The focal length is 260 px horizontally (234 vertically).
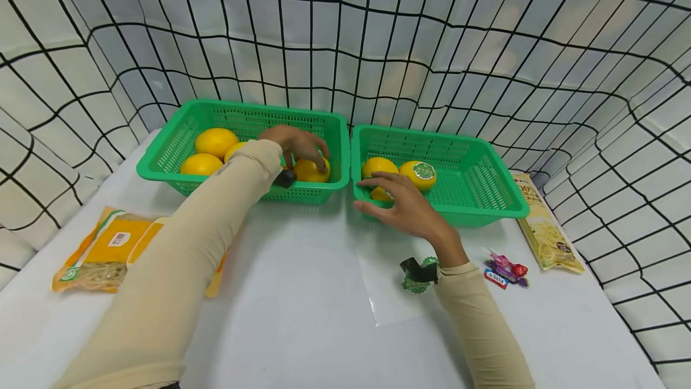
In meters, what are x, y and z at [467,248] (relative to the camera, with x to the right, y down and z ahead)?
(0.236, 0.129, 0.562)

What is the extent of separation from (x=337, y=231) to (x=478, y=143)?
417mm

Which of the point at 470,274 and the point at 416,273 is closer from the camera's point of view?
the point at 470,274

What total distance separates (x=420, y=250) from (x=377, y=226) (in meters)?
0.099

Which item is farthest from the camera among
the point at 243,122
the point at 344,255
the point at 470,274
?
the point at 243,122

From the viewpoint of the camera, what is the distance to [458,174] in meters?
0.695

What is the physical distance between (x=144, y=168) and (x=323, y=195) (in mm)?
294

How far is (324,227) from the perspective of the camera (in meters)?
0.526

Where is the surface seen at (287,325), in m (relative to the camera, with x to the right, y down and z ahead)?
(-0.106, 0.221, 0.400)

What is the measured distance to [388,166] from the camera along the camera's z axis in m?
0.585

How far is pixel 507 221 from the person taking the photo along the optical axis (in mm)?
620

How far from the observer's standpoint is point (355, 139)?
22.17 inches

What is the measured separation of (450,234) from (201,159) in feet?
1.512

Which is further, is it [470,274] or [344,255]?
[344,255]

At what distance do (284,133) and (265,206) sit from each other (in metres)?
0.197

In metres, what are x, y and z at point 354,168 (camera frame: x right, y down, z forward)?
(-0.005, -0.054, 0.507)

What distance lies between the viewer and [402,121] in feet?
2.111

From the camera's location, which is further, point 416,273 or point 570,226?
point 570,226

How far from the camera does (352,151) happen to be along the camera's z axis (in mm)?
538

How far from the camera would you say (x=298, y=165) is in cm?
53.3

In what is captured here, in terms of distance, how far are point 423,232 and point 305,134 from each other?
25.4cm

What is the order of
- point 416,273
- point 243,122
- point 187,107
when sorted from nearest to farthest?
point 416,273 < point 187,107 < point 243,122

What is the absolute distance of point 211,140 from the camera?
530mm
